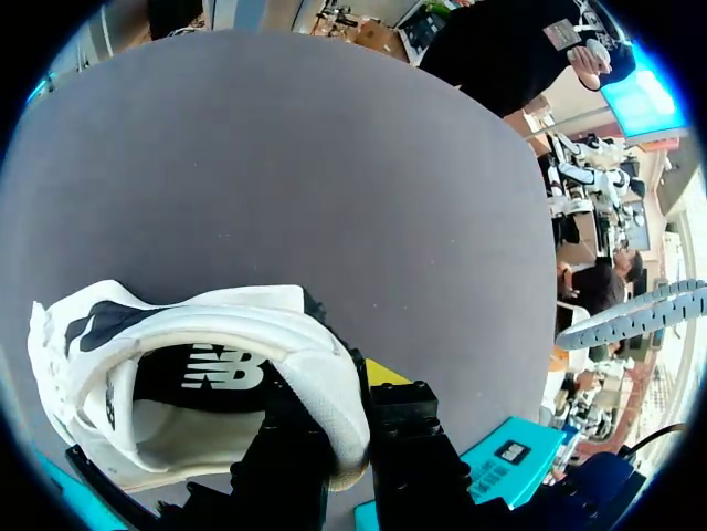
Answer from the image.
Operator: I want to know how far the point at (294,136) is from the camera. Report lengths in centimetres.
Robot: 18.8 centimeters
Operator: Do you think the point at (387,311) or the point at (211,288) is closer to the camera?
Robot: The point at (211,288)
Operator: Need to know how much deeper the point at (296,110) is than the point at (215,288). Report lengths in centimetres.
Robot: 3.1 centimeters
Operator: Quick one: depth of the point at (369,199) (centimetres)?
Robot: 21.5 centimeters
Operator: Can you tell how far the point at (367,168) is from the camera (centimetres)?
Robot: 21.6 centimeters
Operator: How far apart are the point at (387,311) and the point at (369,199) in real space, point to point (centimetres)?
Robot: 10.7 centimeters
